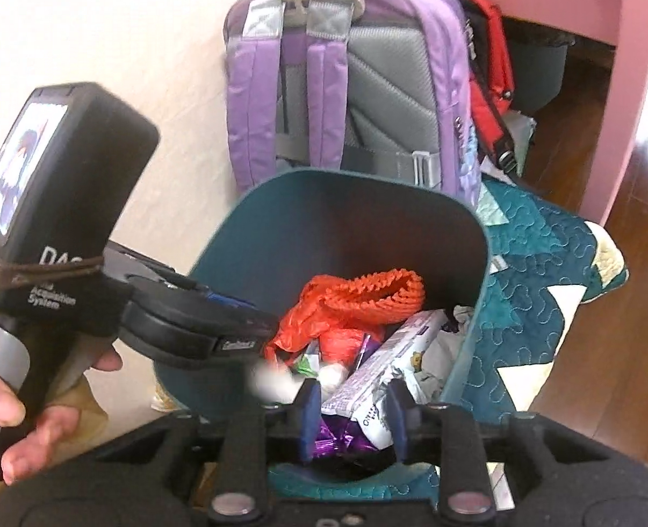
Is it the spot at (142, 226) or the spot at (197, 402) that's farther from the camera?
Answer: spot at (142, 226)
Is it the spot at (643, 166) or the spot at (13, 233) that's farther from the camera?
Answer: spot at (643, 166)
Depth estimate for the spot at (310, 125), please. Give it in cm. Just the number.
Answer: 44.3
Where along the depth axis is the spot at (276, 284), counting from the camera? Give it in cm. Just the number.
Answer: 41.9
